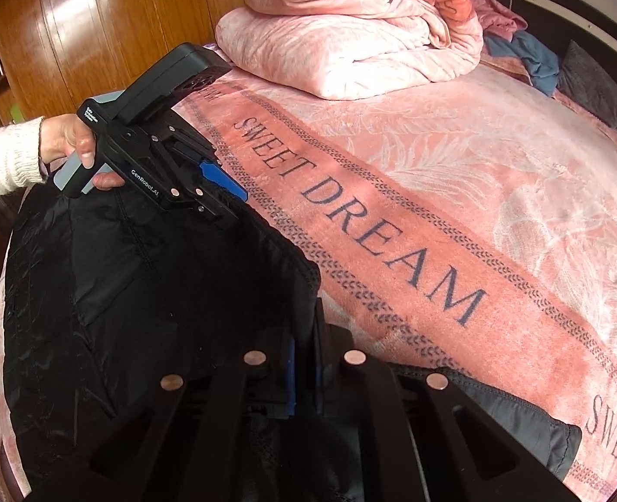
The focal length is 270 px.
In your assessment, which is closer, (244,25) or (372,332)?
(372,332)

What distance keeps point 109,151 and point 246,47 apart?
55.4 centimetres

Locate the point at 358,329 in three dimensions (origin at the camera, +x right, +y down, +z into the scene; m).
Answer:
(0.036, 0.056, 0.182)

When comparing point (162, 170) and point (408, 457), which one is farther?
point (162, 170)

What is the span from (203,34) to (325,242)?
214.7 centimetres

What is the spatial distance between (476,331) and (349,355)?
14.9 cm

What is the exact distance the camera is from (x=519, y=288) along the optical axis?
182mm

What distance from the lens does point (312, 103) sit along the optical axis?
41.9 centimetres

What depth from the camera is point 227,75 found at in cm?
60.4

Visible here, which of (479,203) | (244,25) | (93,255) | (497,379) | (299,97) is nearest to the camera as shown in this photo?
(497,379)

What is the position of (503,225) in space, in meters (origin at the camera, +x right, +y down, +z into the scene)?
(0.207, -0.025, 0.226)

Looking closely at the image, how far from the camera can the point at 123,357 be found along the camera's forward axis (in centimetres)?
16.3

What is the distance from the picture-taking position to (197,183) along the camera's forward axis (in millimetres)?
195

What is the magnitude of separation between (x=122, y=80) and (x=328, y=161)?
76.44 inches

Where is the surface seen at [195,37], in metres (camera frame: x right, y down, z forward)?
(-0.834, -1.588, 1.375)

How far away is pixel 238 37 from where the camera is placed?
515 mm

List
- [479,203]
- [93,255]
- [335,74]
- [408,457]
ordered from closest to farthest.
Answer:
[408,457]
[93,255]
[479,203]
[335,74]

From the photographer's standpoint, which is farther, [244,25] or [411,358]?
[244,25]

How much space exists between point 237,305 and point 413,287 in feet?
0.44

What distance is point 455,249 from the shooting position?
215mm

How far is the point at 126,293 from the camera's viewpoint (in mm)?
199

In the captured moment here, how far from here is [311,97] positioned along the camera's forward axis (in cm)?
43.9

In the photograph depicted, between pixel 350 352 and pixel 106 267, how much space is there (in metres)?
0.25
